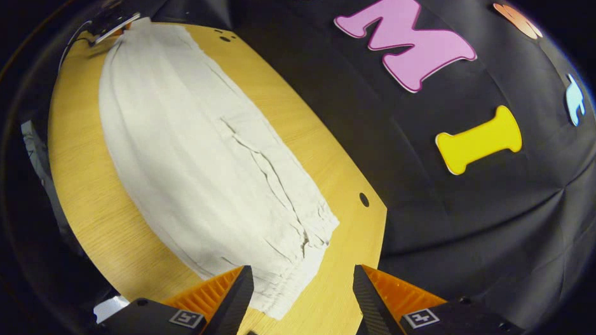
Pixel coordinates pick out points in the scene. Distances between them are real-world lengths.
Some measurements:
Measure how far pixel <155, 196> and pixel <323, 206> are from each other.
roughly 33.9 centimetres
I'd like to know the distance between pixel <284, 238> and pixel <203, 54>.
roughly 62.1 centimetres
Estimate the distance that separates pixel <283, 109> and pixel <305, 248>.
roughly 47.7 centimetres
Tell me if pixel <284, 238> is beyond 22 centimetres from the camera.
yes
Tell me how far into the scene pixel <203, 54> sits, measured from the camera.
roughly 49.4 centimetres
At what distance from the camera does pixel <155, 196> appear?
roughly 20.7 centimetres
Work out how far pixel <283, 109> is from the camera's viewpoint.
roughly 62.2 centimetres
